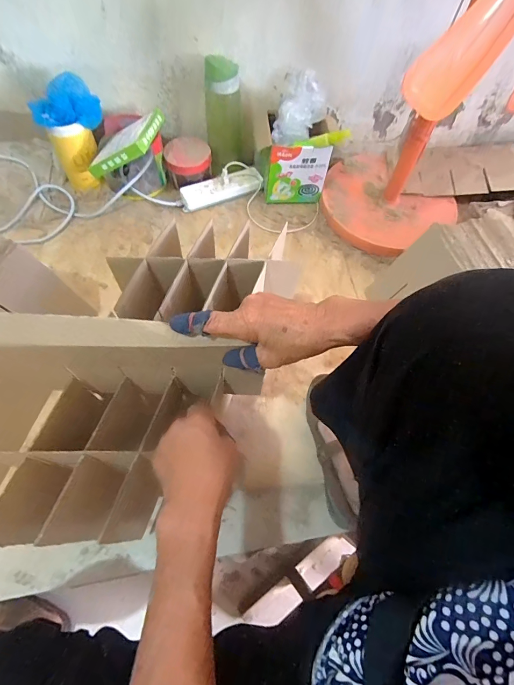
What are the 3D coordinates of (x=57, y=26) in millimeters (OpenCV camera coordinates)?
(-382, -604, 649)

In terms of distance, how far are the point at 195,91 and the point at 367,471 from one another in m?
0.843

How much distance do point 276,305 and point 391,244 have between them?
532 mm

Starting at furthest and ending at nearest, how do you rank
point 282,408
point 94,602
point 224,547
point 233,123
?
1. point 233,123
2. point 94,602
3. point 282,408
4. point 224,547

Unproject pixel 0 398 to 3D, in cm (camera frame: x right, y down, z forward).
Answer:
(-37.3, 8.1, 49.3)

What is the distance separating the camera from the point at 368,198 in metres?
0.779

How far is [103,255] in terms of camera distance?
718 mm

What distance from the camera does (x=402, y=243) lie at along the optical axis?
736 mm

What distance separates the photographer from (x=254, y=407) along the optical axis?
0.579m

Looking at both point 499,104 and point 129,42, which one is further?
point 499,104

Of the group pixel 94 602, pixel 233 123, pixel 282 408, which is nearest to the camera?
pixel 282 408

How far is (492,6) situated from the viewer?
40.2cm

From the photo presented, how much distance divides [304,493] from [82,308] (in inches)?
18.54

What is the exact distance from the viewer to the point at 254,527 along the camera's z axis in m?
0.509

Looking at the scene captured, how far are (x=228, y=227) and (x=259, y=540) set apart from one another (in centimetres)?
61.6

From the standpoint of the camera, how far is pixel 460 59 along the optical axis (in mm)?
451

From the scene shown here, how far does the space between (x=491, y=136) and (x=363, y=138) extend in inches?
13.46

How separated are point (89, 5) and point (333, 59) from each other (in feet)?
1.632

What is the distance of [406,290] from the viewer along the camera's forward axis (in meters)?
0.633

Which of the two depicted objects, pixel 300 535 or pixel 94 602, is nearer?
pixel 300 535

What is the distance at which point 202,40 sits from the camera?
2.210ft

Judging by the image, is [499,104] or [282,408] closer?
[282,408]

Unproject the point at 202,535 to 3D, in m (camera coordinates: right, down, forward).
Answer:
(-0.044, 0.156, 0.274)
